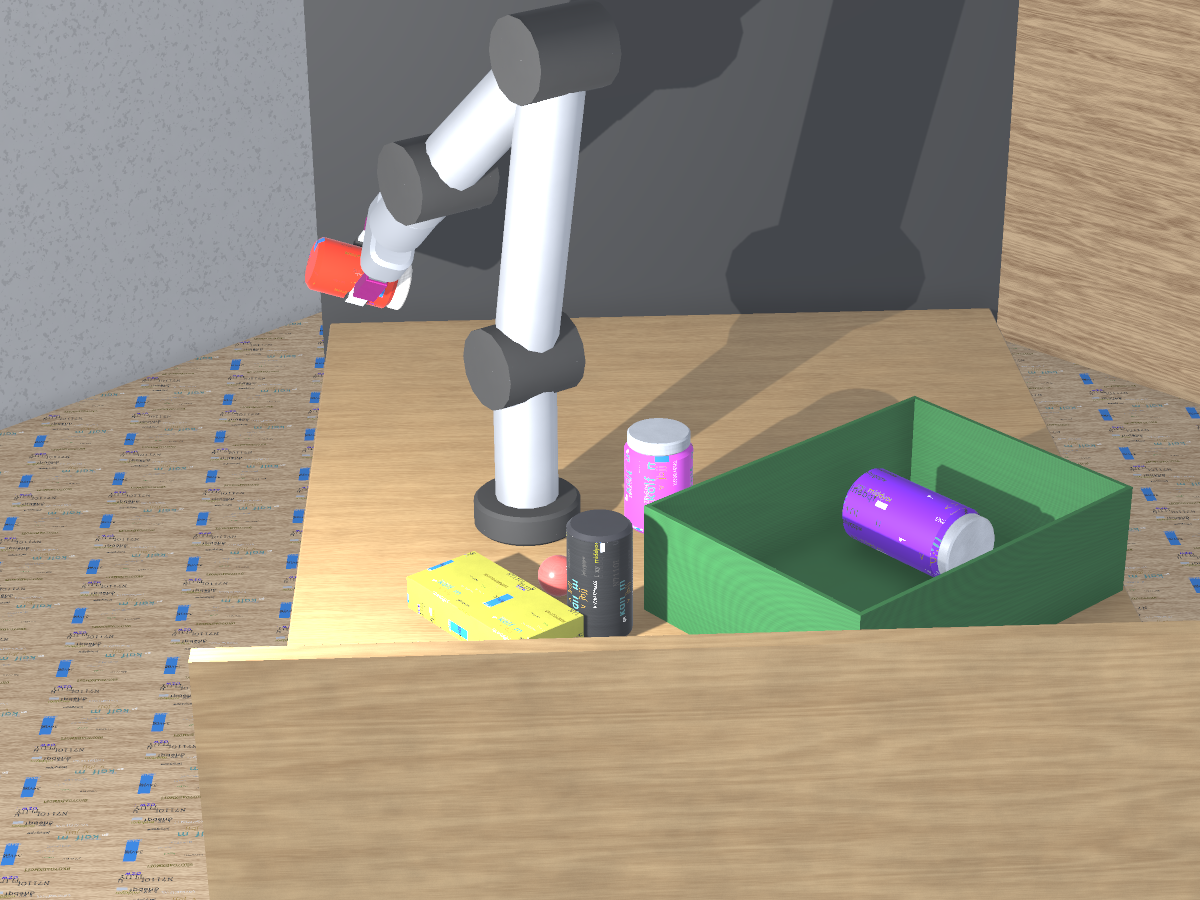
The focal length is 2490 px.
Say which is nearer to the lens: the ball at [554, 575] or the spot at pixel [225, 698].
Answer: spot at pixel [225, 698]
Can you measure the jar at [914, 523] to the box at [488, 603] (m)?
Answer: 0.45
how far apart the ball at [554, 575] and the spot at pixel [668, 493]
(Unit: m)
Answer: 0.19
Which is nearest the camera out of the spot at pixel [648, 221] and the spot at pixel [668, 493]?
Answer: spot at pixel [668, 493]
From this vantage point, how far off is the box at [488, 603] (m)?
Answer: 2.49
